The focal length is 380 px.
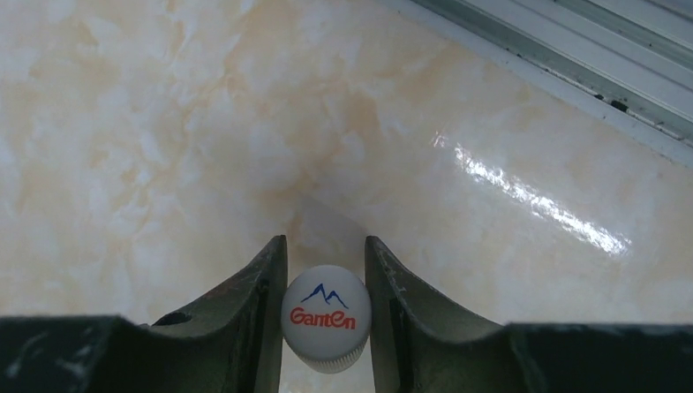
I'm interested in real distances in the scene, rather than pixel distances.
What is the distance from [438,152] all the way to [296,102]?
60mm

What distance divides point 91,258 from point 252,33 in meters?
0.13

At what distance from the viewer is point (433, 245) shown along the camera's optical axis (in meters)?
0.15

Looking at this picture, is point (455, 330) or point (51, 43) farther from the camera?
point (51, 43)

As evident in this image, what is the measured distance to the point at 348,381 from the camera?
15.8 centimetres

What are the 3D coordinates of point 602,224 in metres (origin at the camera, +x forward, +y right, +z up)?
(0.138, 0.092, -0.010)

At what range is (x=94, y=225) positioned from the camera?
175 mm

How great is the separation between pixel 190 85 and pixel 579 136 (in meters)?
0.16

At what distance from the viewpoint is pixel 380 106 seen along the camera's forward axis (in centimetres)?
15.0

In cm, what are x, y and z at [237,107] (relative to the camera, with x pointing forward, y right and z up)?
(16.0, -4.6, 3.8)

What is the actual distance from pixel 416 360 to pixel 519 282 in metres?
0.10

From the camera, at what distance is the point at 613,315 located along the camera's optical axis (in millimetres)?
139

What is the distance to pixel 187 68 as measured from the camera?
6.42 inches

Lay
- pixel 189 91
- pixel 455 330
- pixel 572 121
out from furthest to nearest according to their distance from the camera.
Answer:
1. pixel 189 91
2. pixel 572 121
3. pixel 455 330

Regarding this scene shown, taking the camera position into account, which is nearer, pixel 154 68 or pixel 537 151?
pixel 537 151

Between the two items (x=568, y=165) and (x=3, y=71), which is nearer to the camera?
(x=568, y=165)

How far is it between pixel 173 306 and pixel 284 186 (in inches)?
3.00

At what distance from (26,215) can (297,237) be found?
0.14 m

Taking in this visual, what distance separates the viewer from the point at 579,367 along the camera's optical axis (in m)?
0.03

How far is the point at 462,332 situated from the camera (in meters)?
0.07

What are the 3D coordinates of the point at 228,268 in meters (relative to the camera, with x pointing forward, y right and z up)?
(0.165, -0.051, -0.031)

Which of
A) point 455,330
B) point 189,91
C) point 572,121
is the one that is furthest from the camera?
point 189,91

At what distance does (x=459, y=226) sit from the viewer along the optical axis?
14.7cm
